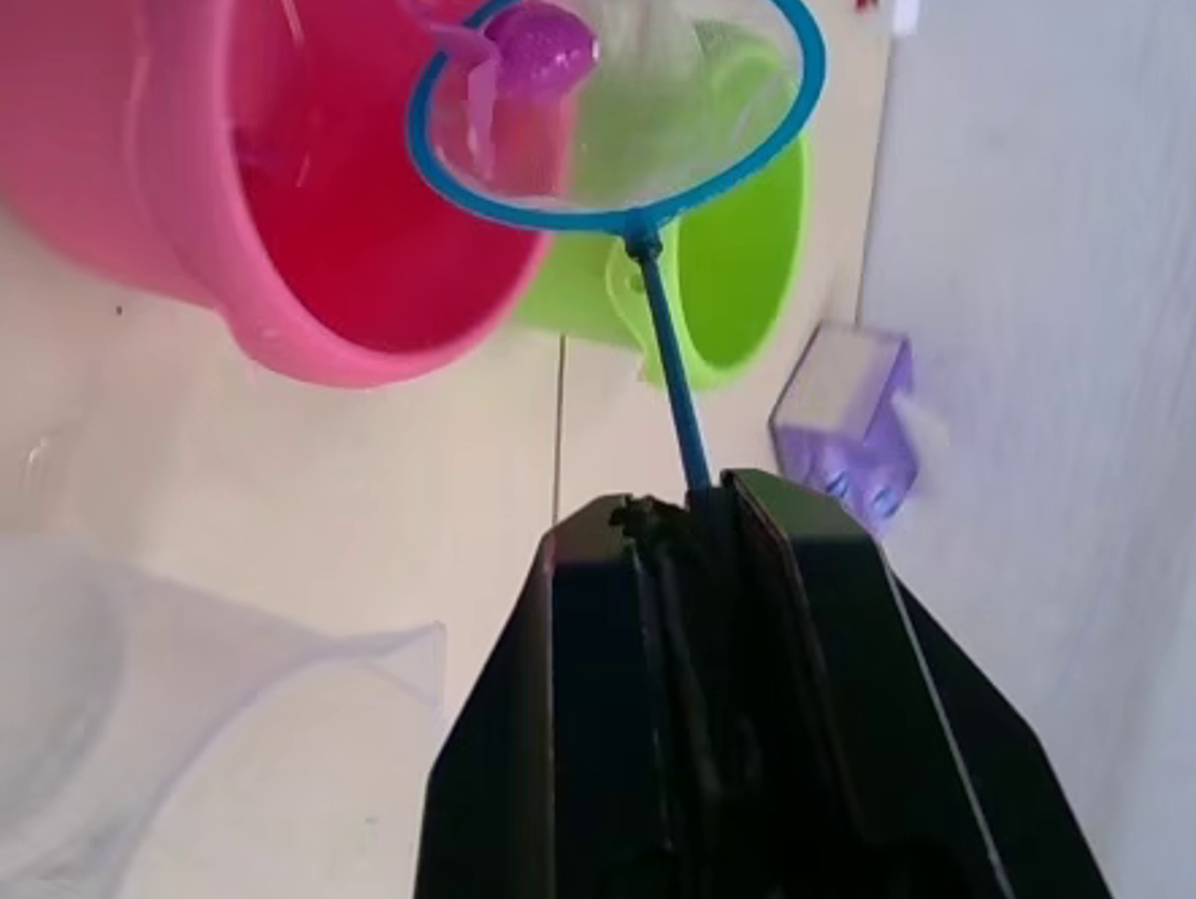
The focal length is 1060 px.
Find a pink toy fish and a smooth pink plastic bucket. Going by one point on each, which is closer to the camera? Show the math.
Pink toy fish: at (534, 50), depth ≈ 19.7 cm
Smooth pink plastic bucket: at (190, 50), depth ≈ 16.8 cm
Depths: 16.8 < 19.7
Answer: smooth pink plastic bucket
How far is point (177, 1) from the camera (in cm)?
16.8
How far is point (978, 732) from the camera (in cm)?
6.3
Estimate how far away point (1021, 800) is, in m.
0.060
